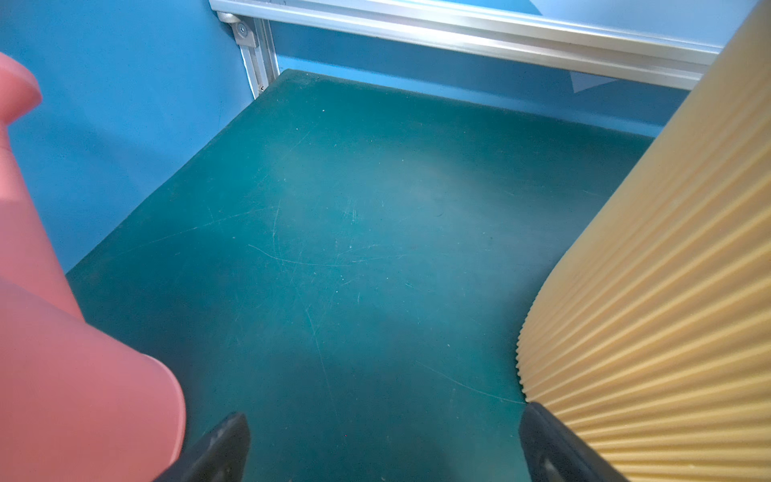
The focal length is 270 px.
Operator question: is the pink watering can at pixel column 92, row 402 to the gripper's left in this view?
yes
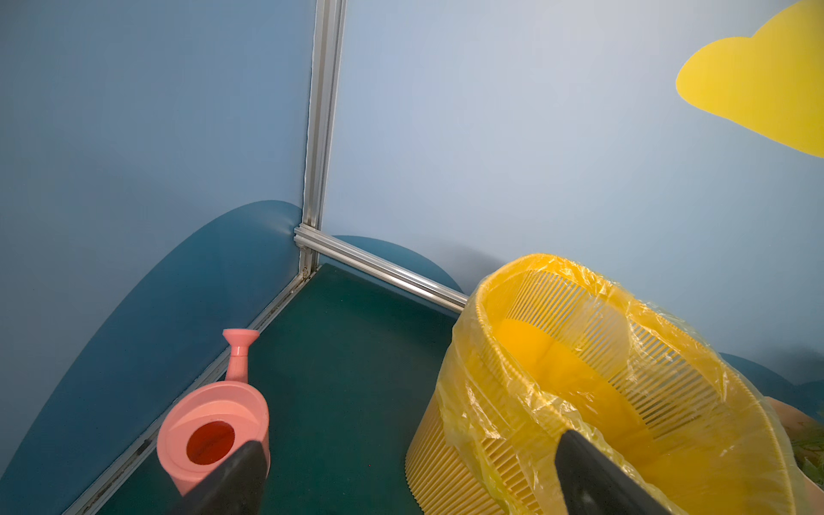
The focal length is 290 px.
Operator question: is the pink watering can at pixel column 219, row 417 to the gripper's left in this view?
yes
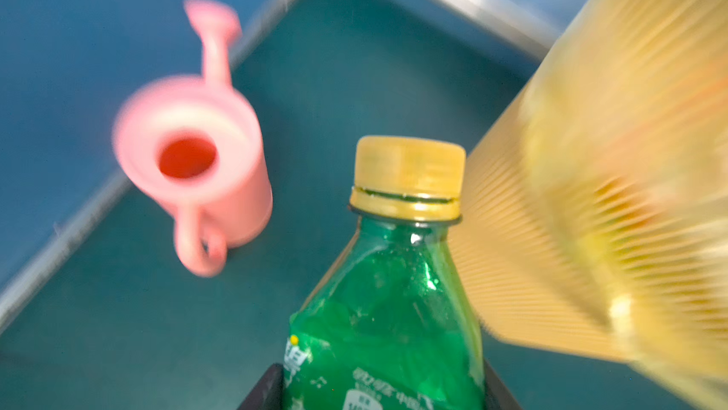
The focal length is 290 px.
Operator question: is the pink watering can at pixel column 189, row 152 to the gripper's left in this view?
yes
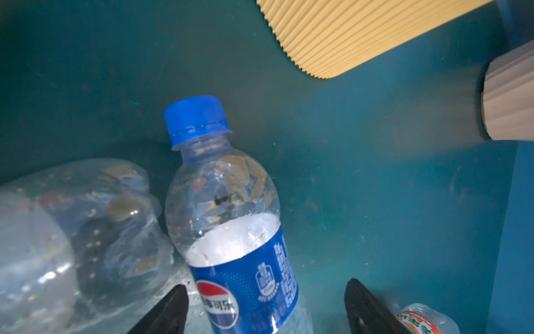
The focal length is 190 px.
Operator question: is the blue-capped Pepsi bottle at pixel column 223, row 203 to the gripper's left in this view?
yes
